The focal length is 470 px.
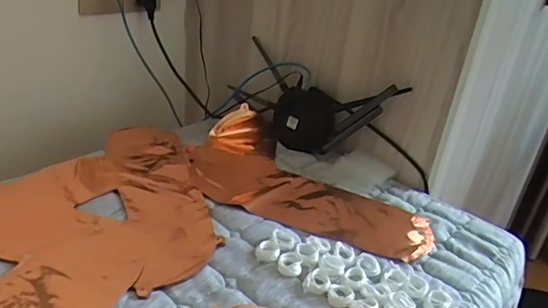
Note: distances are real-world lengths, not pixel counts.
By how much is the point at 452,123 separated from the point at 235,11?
0.455 m

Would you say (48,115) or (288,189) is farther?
(48,115)

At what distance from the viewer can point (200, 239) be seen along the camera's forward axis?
22.69 inches

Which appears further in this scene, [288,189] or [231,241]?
[288,189]

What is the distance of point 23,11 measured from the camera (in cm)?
79.1

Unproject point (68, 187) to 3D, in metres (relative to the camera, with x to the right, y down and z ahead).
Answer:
(-0.280, 0.046, 0.632)

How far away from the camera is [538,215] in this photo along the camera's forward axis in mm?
1656

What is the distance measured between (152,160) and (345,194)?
30.4 centimetres

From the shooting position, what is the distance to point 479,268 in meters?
0.592

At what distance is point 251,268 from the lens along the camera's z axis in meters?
0.549

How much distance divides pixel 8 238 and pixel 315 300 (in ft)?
1.180

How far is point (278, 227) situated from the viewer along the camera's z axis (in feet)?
2.002

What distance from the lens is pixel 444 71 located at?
66.1cm

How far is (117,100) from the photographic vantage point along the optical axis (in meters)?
0.857

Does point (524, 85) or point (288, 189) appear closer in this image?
point (288, 189)

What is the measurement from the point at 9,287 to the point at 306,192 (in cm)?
41.3

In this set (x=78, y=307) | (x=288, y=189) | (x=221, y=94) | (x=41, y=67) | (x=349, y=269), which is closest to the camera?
(x=78, y=307)

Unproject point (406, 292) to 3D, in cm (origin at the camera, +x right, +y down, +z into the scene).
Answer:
(15.0, 15.7, 52.8)

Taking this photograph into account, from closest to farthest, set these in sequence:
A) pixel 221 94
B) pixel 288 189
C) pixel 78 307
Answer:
pixel 78 307, pixel 288 189, pixel 221 94

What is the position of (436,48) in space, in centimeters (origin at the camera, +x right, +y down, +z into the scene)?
(23.1, -14.9, 66.2)

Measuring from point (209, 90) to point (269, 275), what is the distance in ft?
1.750

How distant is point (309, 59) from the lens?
0.819 meters

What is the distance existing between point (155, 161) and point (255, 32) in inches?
12.72
